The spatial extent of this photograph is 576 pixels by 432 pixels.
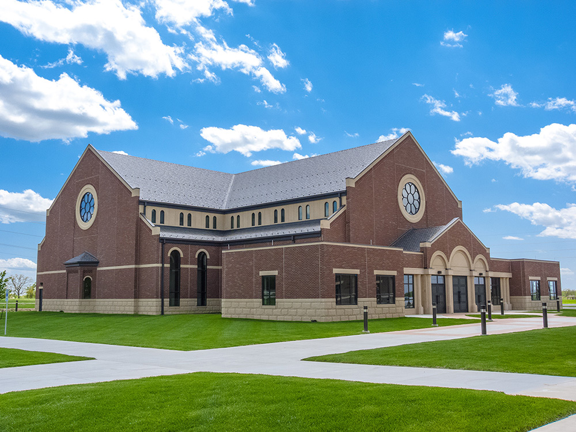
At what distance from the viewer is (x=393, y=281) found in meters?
39.0

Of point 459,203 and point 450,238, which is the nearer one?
point 450,238

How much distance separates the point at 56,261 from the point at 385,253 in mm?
34967

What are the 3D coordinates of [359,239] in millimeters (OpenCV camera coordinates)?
(5383, 1765, 42906)

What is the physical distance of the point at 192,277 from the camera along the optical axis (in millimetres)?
48094

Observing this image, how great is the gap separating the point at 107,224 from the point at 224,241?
10.7 meters

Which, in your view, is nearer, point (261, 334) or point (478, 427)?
point (478, 427)

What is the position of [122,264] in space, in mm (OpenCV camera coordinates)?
(-14124, 4166, 48531)

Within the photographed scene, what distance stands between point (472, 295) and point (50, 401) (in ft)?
136

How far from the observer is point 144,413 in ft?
28.1

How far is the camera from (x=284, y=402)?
29.5 feet

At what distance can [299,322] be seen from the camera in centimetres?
3362

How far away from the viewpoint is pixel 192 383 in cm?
1089

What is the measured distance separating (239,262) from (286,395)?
29531 mm

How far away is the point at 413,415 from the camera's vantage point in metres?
8.20

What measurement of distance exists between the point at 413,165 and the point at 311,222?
10.9m

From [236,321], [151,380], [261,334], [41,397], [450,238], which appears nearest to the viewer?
[41,397]

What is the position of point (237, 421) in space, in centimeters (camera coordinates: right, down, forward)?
(-72, 293, 809)

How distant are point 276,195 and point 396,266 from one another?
604 inches

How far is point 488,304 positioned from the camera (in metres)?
35.5

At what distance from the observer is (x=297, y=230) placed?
45.0 meters

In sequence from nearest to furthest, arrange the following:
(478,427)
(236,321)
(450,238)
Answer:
(478,427)
(236,321)
(450,238)

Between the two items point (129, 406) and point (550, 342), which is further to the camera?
point (550, 342)
